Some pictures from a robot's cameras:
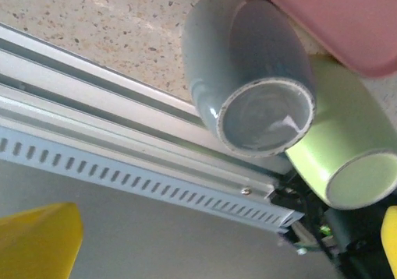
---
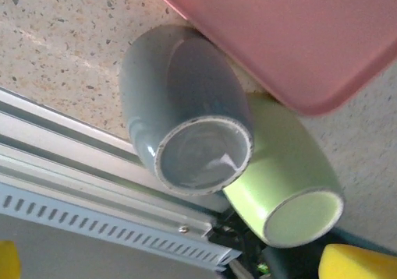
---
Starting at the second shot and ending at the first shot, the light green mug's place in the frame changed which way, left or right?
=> Right
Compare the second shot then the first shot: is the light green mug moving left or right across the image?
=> Right
